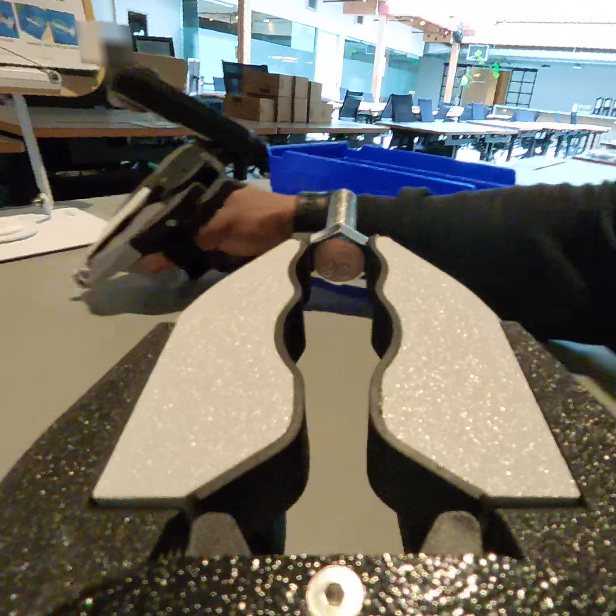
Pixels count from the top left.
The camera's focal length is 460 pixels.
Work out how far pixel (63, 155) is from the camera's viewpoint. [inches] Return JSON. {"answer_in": 68.6}
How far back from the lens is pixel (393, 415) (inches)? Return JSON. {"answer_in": 3.0}
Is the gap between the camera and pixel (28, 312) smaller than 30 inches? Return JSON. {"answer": true}
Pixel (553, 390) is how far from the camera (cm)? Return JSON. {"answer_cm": 7.9}
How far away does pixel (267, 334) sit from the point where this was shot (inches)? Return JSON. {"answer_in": 3.7}
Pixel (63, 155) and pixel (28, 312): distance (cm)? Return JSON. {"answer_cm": 163.7}
